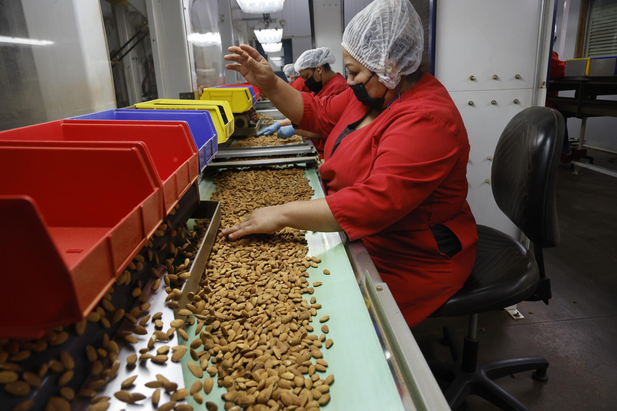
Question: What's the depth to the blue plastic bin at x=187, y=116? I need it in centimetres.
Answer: Maybe 108.9 cm.

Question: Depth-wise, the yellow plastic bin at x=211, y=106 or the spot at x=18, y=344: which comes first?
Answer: The spot at x=18, y=344 is nearer the lens.

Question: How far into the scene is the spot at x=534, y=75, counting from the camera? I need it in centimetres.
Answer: Approximately 181.1 cm.

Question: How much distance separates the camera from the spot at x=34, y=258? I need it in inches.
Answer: 18.7 in.

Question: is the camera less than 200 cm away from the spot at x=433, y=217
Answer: yes

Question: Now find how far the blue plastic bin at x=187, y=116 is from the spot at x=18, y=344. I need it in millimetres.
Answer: Just about 653 mm.

